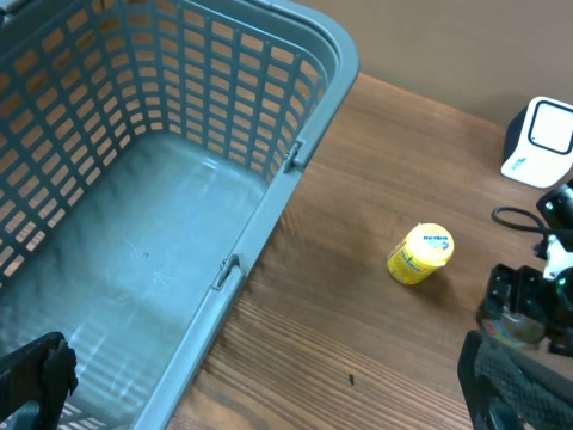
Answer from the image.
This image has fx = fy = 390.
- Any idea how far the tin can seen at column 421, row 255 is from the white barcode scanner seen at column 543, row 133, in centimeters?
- 34.7 cm
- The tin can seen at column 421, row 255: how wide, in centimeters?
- 5.1 cm
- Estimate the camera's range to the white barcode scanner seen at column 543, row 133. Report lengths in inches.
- 24.4 in
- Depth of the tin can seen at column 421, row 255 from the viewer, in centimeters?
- 47.4 cm
